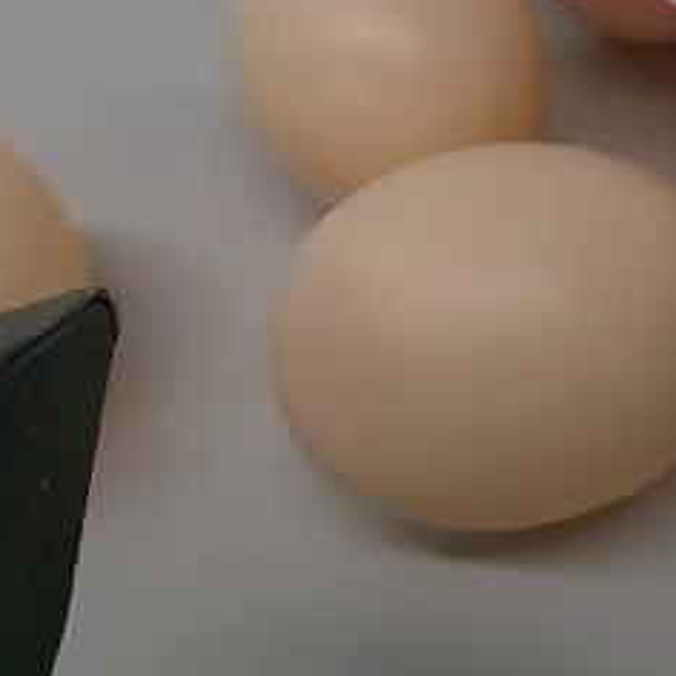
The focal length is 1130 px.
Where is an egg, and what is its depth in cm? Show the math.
Pixel: (511, 325)
Endpoints: (509, 147), (509, 528)
Apparent span = 528 - 147 = 381 px
Actual span ≈ 3.7 cm
Distance from the camera = focal length · actual span / apparent span = 1130 · 3.7 / 381 = 11.0 cm
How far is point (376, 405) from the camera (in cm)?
10.4
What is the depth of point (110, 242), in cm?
15.4
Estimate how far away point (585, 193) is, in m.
0.108
